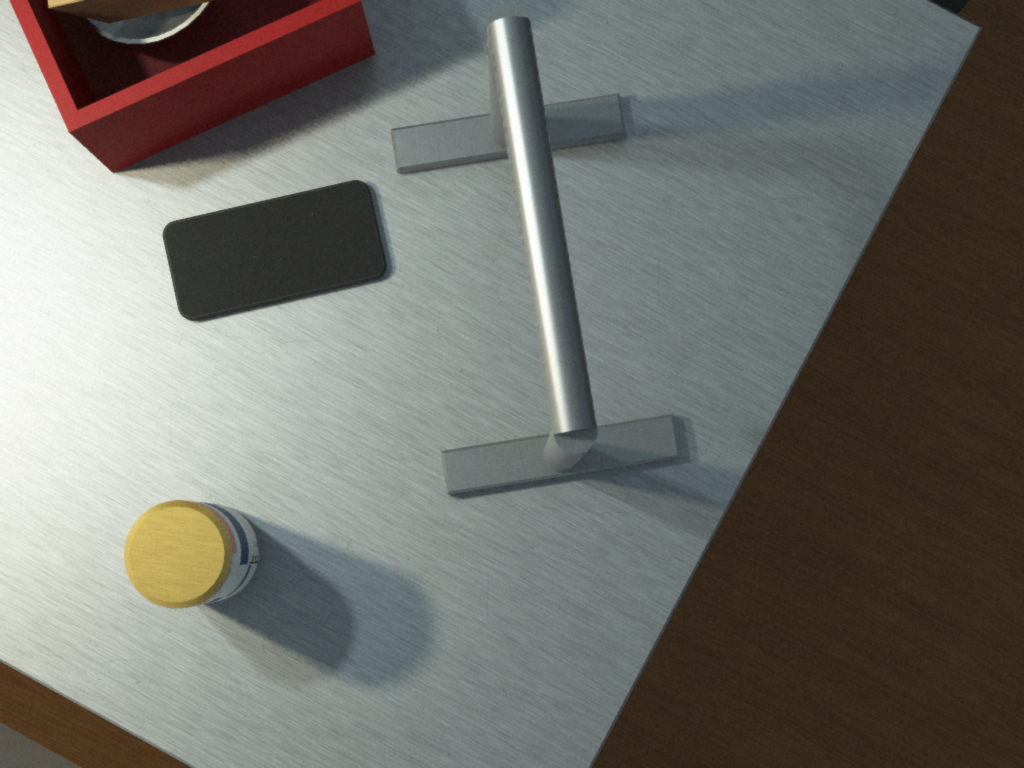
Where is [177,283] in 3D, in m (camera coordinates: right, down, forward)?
(-0.229, -0.069, 1.169)

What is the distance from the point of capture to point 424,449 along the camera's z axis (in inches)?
45.96

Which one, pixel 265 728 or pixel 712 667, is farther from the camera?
pixel 712 667

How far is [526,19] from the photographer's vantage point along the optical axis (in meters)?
0.922

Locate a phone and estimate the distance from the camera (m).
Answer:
(274, 250), 1.171 m

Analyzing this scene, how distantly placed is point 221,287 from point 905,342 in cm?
87.6

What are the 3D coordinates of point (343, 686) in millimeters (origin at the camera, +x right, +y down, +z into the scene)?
(-114, 204, 1153)

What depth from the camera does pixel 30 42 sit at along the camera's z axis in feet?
3.509

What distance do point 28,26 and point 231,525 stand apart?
13.29 inches

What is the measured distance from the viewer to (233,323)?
1175mm

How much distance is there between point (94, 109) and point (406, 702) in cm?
43.8

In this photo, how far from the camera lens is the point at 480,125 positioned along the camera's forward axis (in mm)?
1175

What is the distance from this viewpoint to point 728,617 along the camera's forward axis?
176.8cm

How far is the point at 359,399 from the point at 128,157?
0.228 m

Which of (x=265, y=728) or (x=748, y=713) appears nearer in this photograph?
(x=265, y=728)

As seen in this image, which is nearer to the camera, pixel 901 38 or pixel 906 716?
pixel 901 38

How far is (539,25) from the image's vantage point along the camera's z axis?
1194 millimetres

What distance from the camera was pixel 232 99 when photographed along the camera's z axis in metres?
1.146
